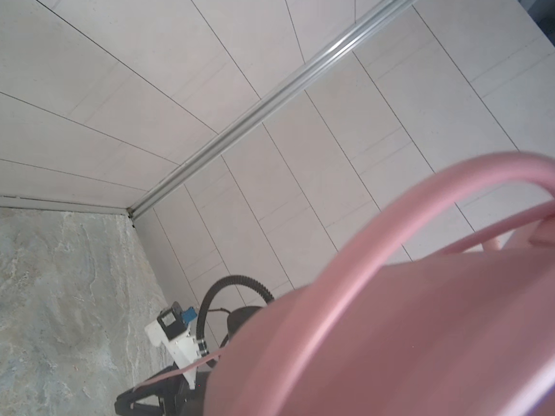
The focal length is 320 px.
(1) Estimate the real-world distance between the spot at (x=369, y=8) and the spot at (x=145, y=374).
Options: 23.3 cm | 44.6 cm | 12.1 cm | 85.5 cm
Solution: 85.5 cm
(2) How much distance separates the camera from the spot at (x=145, y=374)?
Options: 130.7 cm | 60.3 cm
Solution: 60.3 cm
(3) 30 cm — is the spot at (x=369, y=8) closer than that to the camera?
Options: Yes | No
Solution: No
(4) camera to the spot at (x=184, y=232) distance pls
Options: 88.0 cm | 131.6 cm
Solution: 88.0 cm
(5) Tell me the distance from the viewpoint to the spot at (x=164, y=114).
Options: 63.8 cm | 139.9 cm
Solution: 63.8 cm
(6) From the viewpoint of this shot, is the spot at (x=9, y=135) under 23 cm away?
Options: No | Yes
Solution: No
(7) Tell me how far into the scene the spot at (x=460, y=147) sits, measured from the camera.
Options: 152.1 cm | 298.8 cm | 39.4 cm | 77.4 cm
Solution: 77.4 cm
(8) Can you tell if the spot at (x=309, y=47) is more than 30 cm away from the camera?
Options: No | Yes
Solution: Yes
